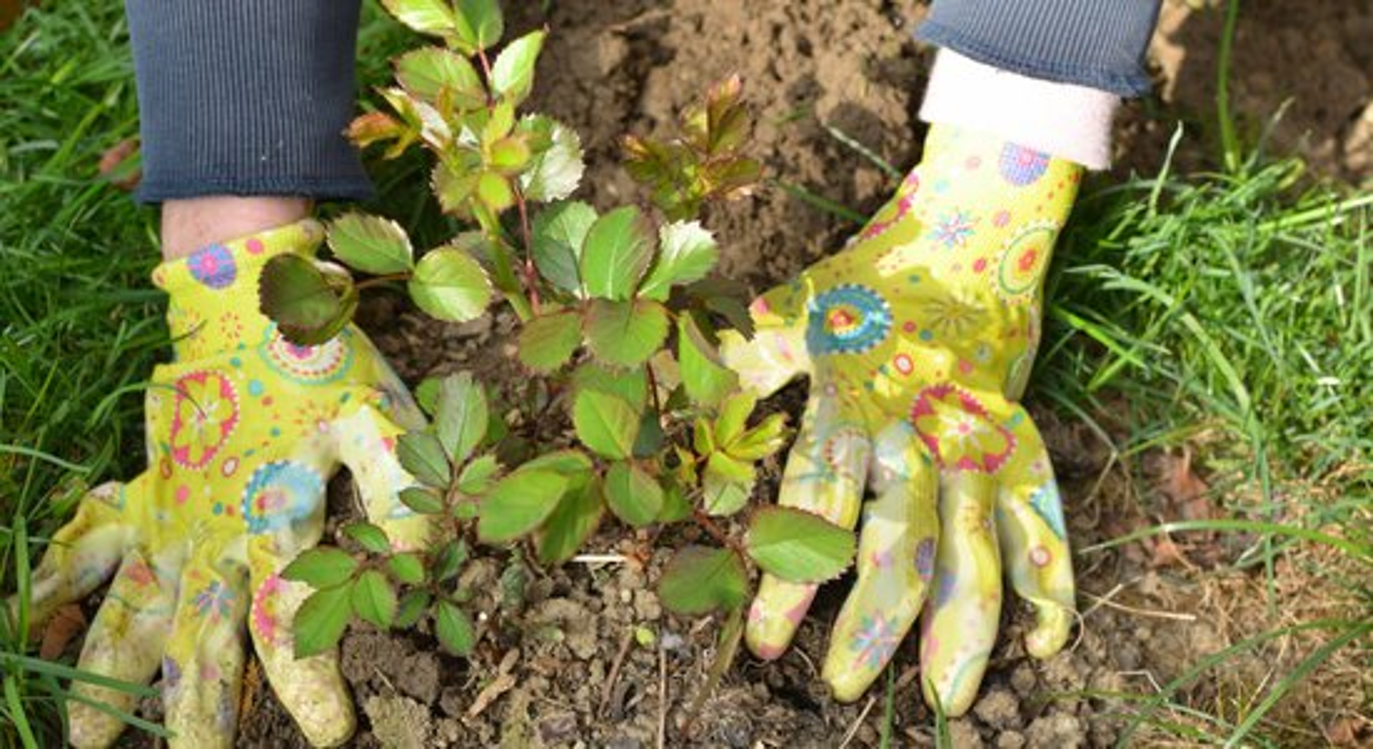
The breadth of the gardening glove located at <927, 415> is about five inches.
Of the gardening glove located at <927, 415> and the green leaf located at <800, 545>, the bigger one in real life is the gardening glove.
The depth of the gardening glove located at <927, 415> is thirty-five inches.
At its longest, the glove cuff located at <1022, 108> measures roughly three inches.
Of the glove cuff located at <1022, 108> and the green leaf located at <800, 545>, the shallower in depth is the green leaf.
